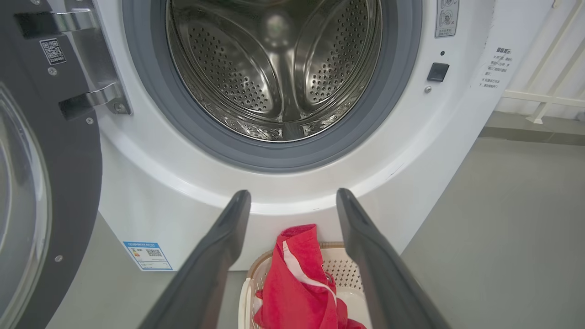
<question>Which lies at the greater depth: the point at (419,23) or the point at (516,278)?</question>
<answer>The point at (516,278), by depth.</answer>
<question>Where along the depth axis is the point at (369,142), counting from the camera?</question>
<answer>Close to 33.1 cm.</answer>
<question>In this picture, how far from the camera is the point at (65,104)?</question>
<answer>I'd say 20.6 cm.</answer>
